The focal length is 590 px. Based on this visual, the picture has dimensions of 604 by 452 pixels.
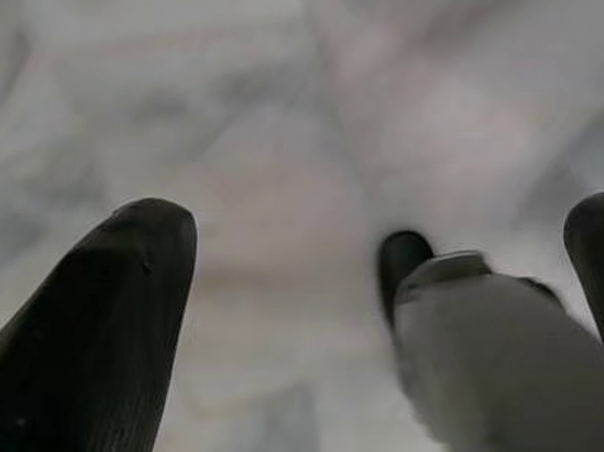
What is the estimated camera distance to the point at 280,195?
64.0cm

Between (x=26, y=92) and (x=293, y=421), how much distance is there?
471 millimetres

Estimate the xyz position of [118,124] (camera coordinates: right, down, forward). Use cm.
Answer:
(-19.9, -11.1, 64.9)

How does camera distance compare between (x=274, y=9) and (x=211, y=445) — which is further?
(x=211, y=445)

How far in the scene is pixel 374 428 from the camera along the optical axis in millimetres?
676

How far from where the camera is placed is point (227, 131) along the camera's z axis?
635 mm

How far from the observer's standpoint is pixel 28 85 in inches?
25.66

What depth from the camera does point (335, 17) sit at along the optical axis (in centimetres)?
60.6

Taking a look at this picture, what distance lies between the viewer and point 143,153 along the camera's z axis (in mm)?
650

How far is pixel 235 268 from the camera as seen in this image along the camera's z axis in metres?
0.656

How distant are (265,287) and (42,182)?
0.899ft

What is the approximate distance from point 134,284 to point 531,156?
0.603 metres

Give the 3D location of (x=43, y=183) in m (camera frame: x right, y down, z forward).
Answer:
(-0.285, -0.048, 0.668)

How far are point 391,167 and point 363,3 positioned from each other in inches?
6.94

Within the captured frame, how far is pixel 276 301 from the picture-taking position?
25.82 inches

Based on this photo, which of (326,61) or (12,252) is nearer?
(326,61)

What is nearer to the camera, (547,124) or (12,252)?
(547,124)

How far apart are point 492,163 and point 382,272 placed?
167 millimetres

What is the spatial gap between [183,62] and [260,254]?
222mm

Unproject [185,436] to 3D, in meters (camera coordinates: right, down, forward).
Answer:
(-0.132, 0.241, 0.699)

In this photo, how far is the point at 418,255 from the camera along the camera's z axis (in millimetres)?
609
